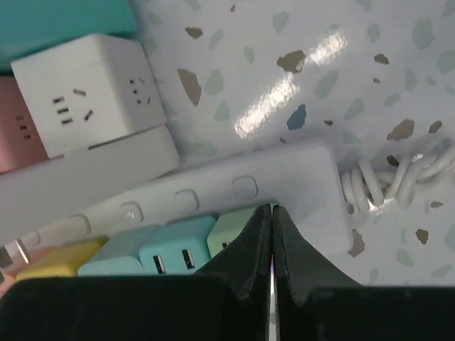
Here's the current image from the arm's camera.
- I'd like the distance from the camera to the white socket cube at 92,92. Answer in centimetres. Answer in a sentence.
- The white socket cube at 92,92 sits 20.5 centimetres from the camera.
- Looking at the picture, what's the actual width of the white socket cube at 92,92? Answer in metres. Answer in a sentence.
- Measured across, the white socket cube at 92,92 comes to 0.075 metres.
